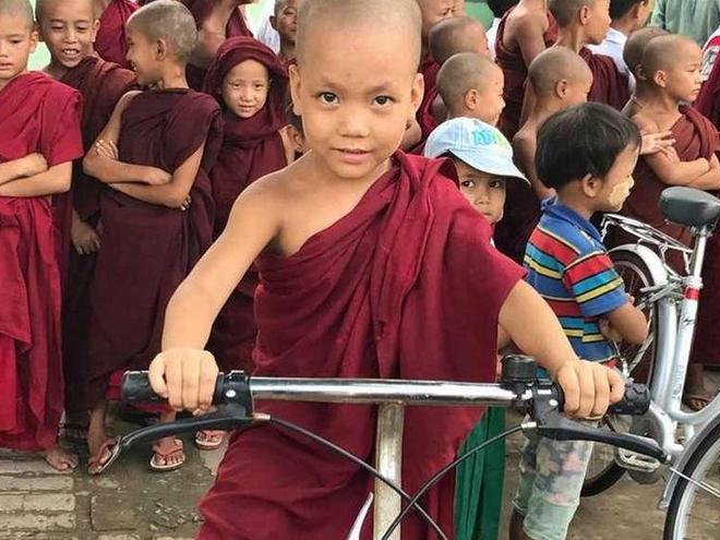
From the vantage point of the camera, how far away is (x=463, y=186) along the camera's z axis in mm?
3439

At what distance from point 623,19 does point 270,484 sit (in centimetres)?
418

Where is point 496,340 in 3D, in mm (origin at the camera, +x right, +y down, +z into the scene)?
(239, 124, 2024)

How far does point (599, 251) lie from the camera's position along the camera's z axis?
3211mm

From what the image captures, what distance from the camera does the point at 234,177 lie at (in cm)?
424

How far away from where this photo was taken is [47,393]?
3963 millimetres

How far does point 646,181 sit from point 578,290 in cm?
154

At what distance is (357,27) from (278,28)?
3123mm

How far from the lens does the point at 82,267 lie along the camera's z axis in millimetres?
4167

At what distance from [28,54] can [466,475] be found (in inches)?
78.7

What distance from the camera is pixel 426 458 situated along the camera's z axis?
6.71 feet

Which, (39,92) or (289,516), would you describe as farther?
(39,92)

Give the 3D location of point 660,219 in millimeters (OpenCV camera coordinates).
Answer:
(1199, -200, 4637)

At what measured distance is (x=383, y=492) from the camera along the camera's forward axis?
1738 mm

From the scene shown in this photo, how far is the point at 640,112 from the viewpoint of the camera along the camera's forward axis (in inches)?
179

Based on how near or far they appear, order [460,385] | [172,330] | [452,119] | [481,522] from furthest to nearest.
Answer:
1. [452,119]
2. [481,522]
3. [172,330]
4. [460,385]

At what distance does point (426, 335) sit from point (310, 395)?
0.44 metres

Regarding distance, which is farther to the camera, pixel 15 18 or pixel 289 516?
pixel 15 18

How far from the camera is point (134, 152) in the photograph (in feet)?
13.0

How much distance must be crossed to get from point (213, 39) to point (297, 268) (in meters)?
2.83

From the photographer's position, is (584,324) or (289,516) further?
(584,324)

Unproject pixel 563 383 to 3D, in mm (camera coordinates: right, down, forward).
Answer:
(292, 163, 1666)

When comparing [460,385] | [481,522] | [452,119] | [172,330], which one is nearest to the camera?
[460,385]
